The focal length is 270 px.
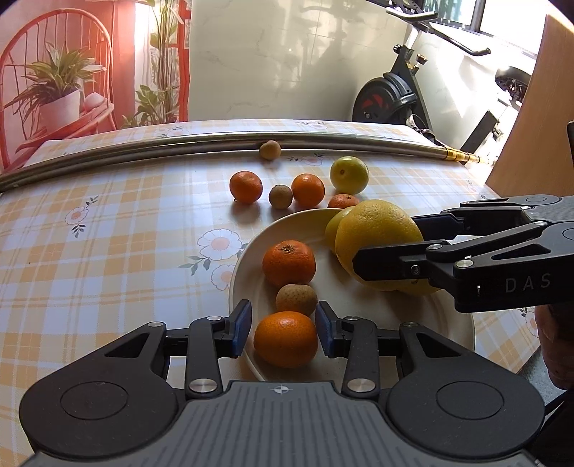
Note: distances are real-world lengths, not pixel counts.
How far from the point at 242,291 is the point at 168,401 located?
0.13 m

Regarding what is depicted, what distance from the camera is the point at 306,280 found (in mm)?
192

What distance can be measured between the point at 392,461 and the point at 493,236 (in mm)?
106

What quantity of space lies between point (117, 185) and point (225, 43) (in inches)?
46.57

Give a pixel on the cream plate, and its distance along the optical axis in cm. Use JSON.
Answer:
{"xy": [251, 252], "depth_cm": 20.0}

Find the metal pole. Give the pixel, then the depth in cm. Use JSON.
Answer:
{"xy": [144, 147], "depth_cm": 31.2}

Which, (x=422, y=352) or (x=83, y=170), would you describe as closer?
(x=422, y=352)

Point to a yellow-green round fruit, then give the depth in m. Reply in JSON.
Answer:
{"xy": [349, 175], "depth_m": 0.297}

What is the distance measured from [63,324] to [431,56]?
1.71m

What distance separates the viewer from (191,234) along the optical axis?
0.24 metres

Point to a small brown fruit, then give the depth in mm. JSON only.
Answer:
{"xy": [296, 299], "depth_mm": 173}

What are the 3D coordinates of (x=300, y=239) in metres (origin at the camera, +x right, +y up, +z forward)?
(0.016, 0.003, 0.235)

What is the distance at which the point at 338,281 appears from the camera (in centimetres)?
21.9

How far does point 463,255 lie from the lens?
0.10m

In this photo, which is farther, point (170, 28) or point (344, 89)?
point (344, 89)

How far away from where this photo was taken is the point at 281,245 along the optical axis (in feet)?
0.64

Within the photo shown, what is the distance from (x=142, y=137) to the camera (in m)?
0.38

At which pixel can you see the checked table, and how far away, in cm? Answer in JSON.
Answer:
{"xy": [108, 234], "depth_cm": 22.5}

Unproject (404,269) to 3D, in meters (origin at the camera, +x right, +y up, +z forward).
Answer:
(0.061, -0.013, 0.123)

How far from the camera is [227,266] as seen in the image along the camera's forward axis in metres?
0.22

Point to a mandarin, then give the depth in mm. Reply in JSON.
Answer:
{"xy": [286, 338], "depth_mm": 143}

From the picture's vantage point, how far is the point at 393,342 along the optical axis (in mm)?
91

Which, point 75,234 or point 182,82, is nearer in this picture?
point 75,234
